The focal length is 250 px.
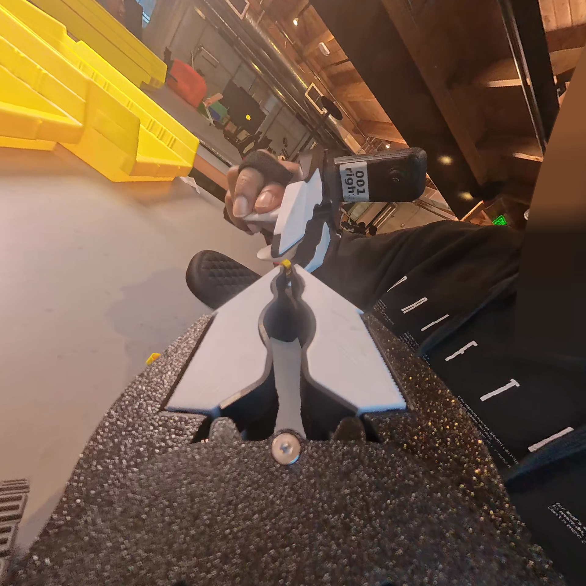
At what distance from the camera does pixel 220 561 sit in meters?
0.038

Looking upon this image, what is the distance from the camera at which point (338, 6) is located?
2939mm

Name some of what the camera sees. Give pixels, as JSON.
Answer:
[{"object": "connector", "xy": [286, 262]}]

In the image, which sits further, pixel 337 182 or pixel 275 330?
pixel 275 330

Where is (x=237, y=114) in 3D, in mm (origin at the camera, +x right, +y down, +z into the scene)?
(-891, -2869, 3954)

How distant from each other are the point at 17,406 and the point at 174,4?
21.711 ft

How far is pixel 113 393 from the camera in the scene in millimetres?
164

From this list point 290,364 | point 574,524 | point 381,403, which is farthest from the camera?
point 290,364

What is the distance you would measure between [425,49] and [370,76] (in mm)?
673

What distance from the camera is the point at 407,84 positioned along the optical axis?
137.63 inches

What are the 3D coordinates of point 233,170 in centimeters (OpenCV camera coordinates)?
(-5.2, -10.8, 21.6)

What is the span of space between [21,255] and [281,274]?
0.712 ft

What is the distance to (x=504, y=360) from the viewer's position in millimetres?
223

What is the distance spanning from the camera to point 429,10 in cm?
290.0

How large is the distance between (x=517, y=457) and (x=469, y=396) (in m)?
0.049

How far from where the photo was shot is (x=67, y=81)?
0.965ft

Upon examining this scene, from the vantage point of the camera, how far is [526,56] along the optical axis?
7.598ft

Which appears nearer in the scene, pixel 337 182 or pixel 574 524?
pixel 574 524
